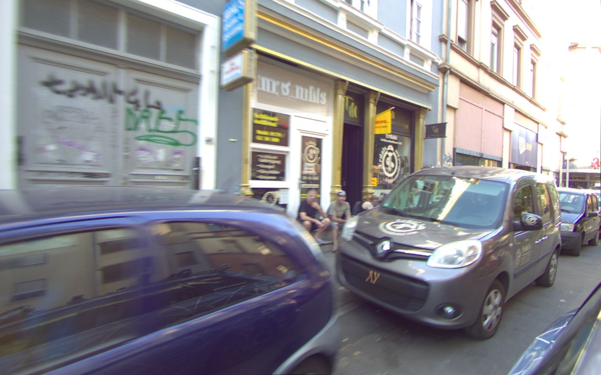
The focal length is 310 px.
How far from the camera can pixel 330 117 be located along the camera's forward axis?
702 centimetres

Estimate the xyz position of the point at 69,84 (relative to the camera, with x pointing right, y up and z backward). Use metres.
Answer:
(-2.95, 1.25, -4.05)

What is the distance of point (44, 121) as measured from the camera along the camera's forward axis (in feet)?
12.7

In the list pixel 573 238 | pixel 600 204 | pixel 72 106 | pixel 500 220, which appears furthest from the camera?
pixel 600 204

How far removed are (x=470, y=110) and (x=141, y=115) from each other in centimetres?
1090

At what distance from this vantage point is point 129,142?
4487 mm

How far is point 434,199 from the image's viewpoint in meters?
5.21

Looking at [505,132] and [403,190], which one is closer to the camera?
[403,190]

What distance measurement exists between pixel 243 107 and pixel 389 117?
3732 mm

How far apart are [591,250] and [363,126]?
6354mm

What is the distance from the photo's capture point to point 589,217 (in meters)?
7.38

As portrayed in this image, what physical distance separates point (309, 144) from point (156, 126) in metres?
3.74

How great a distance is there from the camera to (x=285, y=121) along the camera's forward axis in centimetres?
626

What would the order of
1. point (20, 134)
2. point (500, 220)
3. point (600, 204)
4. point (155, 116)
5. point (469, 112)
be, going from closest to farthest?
point (500, 220) → point (20, 134) → point (155, 116) → point (600, 204) → point (469, 112)

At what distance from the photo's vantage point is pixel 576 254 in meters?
7.24

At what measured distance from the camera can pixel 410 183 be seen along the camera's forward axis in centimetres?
447

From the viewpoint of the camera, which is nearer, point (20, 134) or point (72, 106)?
point (20, 134)

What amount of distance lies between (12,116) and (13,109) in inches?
6.1

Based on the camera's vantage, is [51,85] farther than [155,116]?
No

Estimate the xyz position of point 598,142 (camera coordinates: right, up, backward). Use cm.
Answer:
(2901, 384, -2987)

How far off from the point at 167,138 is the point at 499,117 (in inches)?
531

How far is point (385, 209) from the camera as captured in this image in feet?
14.3

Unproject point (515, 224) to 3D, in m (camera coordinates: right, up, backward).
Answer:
(2.42, -0.43, -3.43)
